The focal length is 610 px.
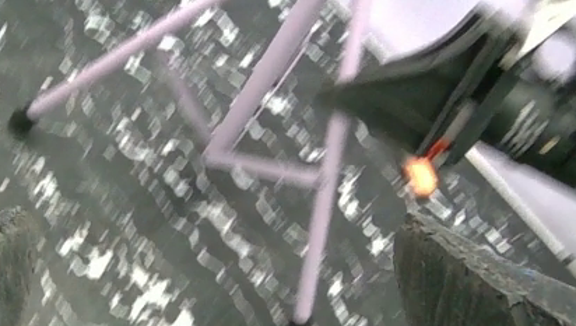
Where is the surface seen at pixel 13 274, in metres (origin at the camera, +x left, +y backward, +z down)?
(0.061, -0.129, 0.025)

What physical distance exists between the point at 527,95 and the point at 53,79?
0.417m

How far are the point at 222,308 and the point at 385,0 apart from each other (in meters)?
0.566

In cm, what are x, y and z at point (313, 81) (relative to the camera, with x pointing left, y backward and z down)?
(-3.0, -75.9, -10.1)

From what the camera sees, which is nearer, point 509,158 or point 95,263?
point 509,158

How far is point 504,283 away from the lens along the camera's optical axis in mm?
99

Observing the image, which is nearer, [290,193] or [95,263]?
[95,263]

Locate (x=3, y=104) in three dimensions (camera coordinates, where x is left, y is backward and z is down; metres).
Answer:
(0.258, -0.521, -0.053)

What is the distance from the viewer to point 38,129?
1.717 feet

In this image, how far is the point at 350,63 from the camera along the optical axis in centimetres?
41.7

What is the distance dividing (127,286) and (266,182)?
0.194 meters

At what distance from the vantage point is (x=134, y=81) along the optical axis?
615mm

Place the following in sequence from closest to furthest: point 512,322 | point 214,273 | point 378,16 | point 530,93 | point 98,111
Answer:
point 512,322 < point 530,93 < point 214,273 < point 98,111 < point 378,16

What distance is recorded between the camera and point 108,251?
489 millimetres

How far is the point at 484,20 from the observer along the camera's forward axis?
38.3cm

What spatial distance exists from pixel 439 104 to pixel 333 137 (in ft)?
0.271

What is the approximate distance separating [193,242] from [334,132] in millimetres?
175

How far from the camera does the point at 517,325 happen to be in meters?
0.091

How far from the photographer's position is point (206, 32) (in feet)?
2.353

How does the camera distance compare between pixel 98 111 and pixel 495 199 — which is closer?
pixel 98 111

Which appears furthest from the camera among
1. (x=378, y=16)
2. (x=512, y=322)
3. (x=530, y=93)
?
(x=378, y=16)

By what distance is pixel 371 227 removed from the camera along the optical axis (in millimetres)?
654

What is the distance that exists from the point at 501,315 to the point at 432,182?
2.130 feet
